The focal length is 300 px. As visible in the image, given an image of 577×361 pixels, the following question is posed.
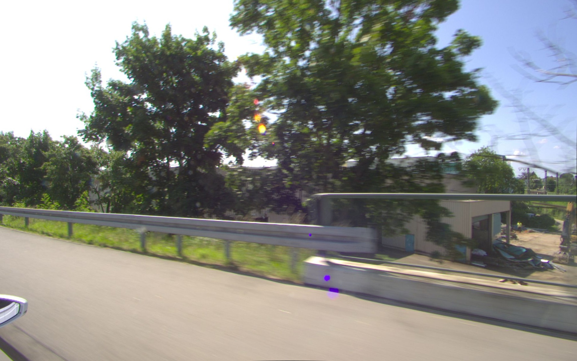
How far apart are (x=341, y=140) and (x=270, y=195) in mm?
3339

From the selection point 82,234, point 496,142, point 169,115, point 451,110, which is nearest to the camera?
point 451,110

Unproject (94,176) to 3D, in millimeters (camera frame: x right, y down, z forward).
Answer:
(-14579, -677, 22104)

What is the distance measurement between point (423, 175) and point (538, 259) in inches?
1117

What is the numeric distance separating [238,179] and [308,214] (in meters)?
3.64

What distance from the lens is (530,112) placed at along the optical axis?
577 centimetres

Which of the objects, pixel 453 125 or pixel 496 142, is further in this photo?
pixel 496 142

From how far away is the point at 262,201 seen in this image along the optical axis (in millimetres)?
10841

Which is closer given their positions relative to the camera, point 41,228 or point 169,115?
point 41,228

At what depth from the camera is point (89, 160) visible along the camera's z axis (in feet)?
66.3

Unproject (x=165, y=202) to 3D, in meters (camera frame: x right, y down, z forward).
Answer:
(-5.84, 0.72, 13.90)

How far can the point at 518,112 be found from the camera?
5.73m

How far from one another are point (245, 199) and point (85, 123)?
8225 millimetres

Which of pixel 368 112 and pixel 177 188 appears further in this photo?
pixel 177 188

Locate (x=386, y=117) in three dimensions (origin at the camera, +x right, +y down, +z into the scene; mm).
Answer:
(2057, -1375, 6196)

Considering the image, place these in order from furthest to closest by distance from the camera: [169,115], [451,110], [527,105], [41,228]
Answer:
1. [169,115]
2. [41,228]
3. [451,110]
4. [527,105]

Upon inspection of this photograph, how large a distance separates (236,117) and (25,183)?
2037cm

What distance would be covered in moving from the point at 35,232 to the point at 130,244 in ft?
15.4

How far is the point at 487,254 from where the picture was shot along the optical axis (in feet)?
107

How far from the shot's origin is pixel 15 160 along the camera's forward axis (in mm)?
23480

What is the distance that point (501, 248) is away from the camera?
32.0 meters

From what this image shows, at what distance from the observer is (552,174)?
6.39 metres

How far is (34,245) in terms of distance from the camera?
7.33 meters
